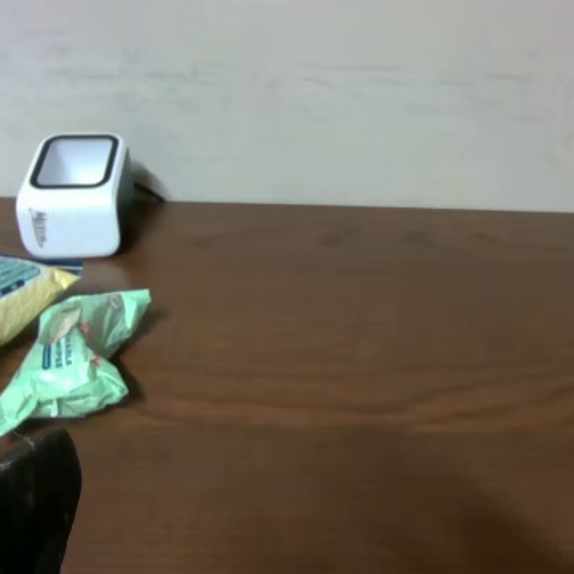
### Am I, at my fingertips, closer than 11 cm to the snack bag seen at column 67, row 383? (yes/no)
No.

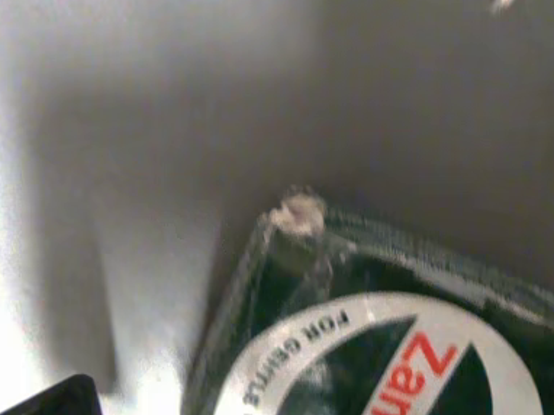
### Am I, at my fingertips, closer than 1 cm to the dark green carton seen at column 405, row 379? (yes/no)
No.

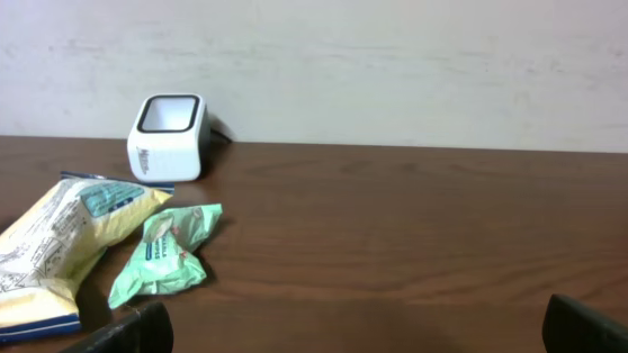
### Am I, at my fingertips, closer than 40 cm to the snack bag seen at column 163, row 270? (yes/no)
Yes.

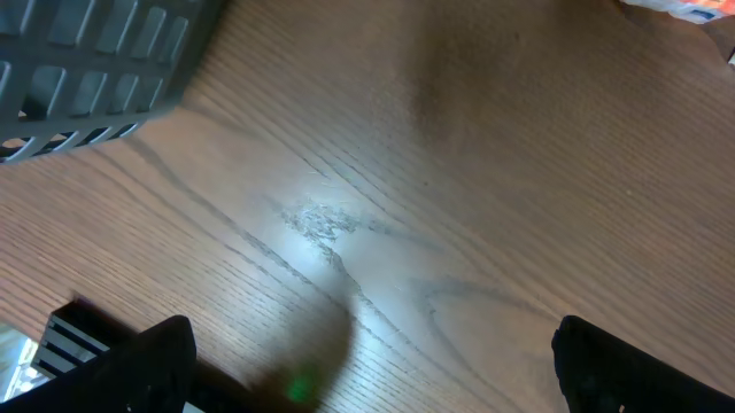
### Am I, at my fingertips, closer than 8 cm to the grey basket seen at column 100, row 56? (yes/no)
No.

